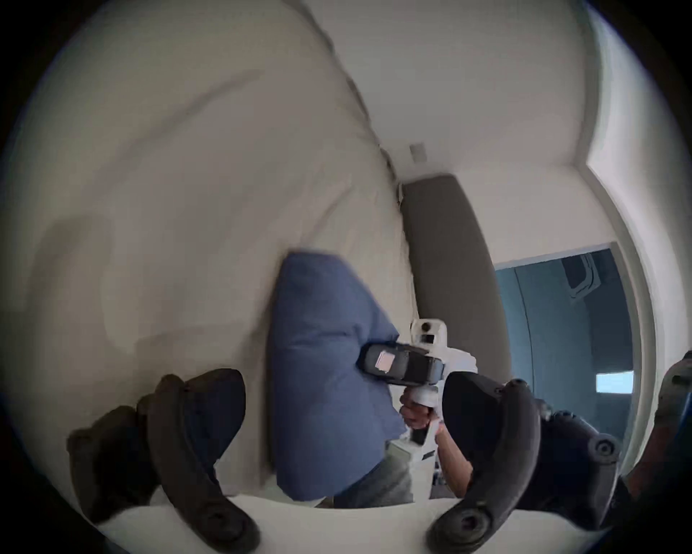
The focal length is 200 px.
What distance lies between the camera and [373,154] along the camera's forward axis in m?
0.746

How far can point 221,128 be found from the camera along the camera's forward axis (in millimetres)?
99

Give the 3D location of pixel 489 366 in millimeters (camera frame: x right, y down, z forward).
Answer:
(703, 437, 788)

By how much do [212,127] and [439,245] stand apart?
1.268 m

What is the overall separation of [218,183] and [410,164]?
5.250 feet

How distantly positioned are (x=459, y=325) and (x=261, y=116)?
1113 mm

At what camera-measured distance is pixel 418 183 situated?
144.9cm

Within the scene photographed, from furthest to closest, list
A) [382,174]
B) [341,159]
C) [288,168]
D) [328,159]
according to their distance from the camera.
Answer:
[382,174] > [341,159] > [328,159] > [288,168]

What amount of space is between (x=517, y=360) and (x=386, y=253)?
5.278m

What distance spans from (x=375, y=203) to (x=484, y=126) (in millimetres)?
1284

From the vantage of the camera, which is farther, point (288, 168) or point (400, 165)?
point (400, 165)

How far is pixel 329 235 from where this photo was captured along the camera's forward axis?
0.231m

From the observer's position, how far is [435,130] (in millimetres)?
1069

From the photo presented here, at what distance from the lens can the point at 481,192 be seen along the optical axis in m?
1.264

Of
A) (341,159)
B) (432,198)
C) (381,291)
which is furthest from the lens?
(432,198)

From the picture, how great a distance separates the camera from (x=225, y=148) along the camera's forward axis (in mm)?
104

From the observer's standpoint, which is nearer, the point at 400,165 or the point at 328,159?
the point at 328,159

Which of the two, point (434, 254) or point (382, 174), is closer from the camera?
point (382, 174)

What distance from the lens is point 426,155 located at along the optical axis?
126.2cm

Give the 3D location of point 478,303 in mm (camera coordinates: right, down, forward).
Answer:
(700, 134, 941)

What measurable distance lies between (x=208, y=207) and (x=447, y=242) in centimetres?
128.5

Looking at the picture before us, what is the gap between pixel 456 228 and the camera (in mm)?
1166

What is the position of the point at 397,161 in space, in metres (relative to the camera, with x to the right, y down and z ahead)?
(0.383, -0.869, 1.343)
